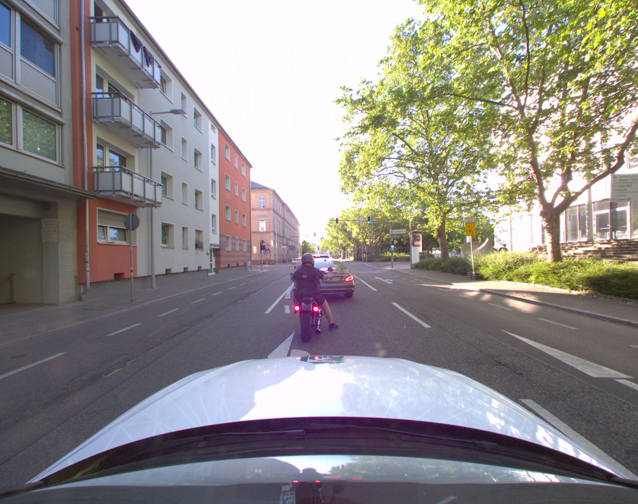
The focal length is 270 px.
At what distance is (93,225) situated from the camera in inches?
392

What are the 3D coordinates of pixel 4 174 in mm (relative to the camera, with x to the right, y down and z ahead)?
(-7729, -1888, 6559)

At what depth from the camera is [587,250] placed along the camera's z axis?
16.5 meters

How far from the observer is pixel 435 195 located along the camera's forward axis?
60.6ft

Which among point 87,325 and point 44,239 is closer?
point 87,325

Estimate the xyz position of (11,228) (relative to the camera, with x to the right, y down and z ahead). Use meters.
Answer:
(-10.44, -0.78, 9.06)

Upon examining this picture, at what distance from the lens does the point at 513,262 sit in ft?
42.6

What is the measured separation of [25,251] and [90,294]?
2303 mm

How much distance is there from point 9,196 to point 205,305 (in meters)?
6.44

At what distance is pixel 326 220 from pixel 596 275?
222 ft

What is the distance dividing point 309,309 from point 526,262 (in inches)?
526

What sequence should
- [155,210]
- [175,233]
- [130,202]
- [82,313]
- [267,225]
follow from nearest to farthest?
[82,313]
[130,202]
[155,210]
[175,233]
[267,225]

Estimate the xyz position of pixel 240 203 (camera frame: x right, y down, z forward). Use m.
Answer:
(-8.23, -4.97, 28.07)

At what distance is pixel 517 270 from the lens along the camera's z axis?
39.8 feet

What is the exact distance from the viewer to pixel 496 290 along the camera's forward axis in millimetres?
10770

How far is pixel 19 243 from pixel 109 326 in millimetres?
5888

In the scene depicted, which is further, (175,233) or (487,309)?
(175,233)

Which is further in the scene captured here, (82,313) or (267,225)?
(267,225)

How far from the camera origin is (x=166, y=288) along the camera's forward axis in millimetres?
13487

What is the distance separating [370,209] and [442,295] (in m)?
39.9

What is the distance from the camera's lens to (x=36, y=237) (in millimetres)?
9050

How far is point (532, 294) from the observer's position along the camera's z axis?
31.2 ft

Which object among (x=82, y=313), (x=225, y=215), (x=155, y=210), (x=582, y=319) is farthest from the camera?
(x=225, y=215)
